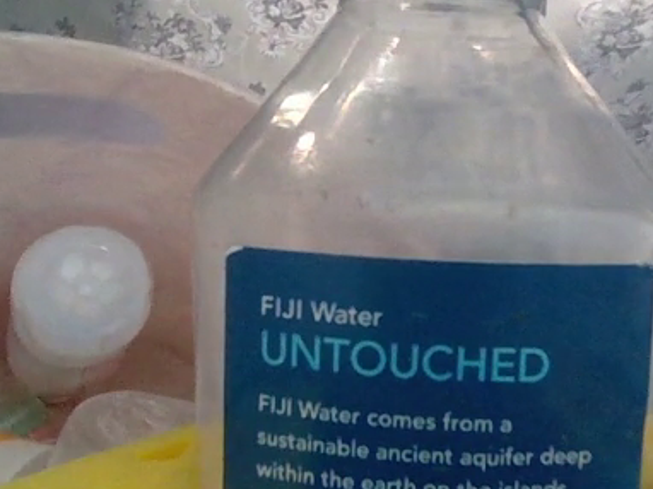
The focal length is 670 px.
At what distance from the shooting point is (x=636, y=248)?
0.062 m

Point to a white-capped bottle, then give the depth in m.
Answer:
(77, 303), 0.283 m

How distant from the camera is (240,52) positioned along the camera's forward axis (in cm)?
40.2

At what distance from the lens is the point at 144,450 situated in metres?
0.083

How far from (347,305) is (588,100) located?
3.6 centimetres

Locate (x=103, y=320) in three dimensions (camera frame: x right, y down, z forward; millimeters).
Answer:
(-91, 31, 290)

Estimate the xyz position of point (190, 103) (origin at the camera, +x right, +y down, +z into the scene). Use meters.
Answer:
(-0.048, -0.051, 0.243)

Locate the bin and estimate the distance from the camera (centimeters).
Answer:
(4, 113), 24.6 centimeters

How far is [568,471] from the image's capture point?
6.1 cm

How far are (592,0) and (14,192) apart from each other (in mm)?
286

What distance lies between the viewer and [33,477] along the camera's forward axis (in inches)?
3.04

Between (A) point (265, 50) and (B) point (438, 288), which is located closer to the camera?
(B) point (438, 288)

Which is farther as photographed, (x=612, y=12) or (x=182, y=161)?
(x=612, y=12)

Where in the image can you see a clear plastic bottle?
(440, 303)

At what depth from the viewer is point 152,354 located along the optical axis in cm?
39.4

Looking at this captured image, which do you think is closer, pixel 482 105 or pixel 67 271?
pixel 482 105

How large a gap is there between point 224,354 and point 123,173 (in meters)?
0.230

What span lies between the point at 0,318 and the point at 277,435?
0.330m

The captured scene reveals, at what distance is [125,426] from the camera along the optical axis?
0.207 meters

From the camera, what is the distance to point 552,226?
60 mm
